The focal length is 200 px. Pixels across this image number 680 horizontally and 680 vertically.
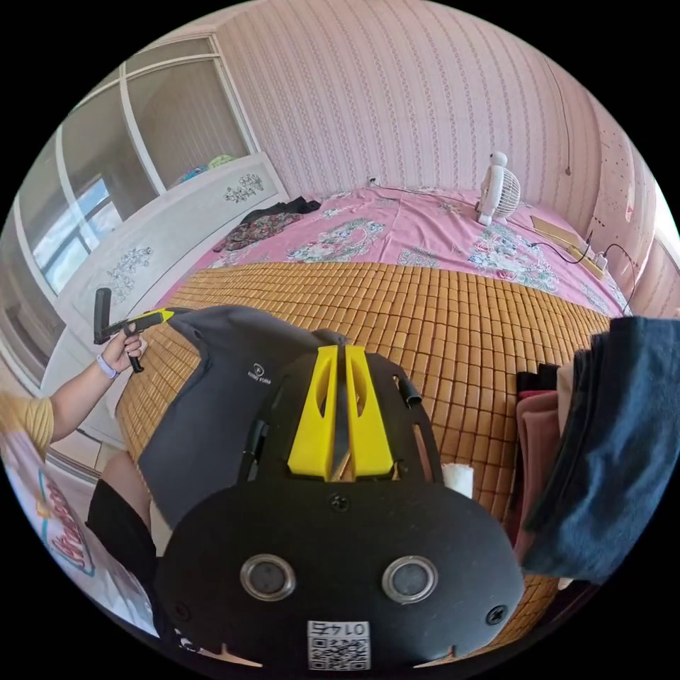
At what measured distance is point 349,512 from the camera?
0.041 meters

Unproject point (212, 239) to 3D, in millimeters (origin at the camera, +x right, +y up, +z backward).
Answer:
(-804, 683, -1024)

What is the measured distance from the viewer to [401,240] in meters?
0.556

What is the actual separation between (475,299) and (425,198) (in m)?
0.791

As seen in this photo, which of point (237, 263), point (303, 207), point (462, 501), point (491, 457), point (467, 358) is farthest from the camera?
point (303, 207)

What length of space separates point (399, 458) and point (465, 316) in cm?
37.2

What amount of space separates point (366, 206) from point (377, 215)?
180mm

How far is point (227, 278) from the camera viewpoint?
27.45 inches

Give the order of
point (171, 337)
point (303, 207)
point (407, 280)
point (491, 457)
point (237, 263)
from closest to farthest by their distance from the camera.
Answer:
point (491, 457)
point (407, 280)
point (171, 337)
point (237, 263)
point (303, 207)

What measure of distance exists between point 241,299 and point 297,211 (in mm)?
782

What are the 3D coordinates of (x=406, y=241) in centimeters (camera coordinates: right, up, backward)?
(21.0, 32.0, -54.7)

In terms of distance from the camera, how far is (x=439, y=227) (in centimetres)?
57.0

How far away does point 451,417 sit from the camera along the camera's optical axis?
24.5 cm

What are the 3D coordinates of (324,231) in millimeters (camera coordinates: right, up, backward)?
(-55, 466, -741)

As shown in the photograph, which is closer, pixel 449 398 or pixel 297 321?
pixel 449 398

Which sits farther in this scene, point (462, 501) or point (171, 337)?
point (171, 337)

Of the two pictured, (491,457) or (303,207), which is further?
(303,207)

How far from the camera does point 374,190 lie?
102.3 cm

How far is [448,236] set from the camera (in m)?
0.524

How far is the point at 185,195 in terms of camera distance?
78.0cm

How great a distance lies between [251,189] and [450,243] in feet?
4.745

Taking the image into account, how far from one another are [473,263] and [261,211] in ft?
4.028

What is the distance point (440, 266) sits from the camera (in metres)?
0.442
